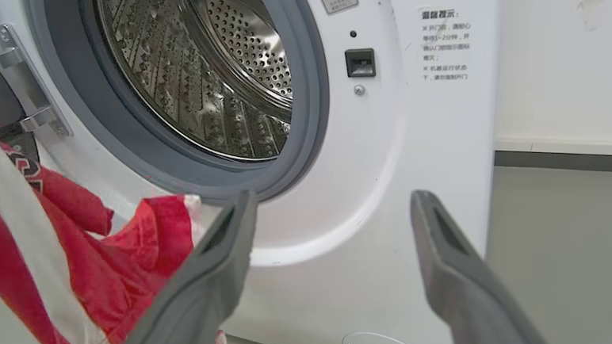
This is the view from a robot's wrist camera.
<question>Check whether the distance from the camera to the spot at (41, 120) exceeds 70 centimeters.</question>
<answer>No</answer>
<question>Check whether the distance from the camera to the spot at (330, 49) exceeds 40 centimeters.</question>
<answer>No</answer>
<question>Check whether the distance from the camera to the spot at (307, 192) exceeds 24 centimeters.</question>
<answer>Yes</answer>
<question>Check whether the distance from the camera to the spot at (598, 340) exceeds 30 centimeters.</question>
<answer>Yes</answer>
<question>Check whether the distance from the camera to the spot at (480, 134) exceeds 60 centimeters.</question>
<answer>No</answer>
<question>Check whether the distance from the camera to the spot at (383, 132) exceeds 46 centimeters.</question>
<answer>No</answer>
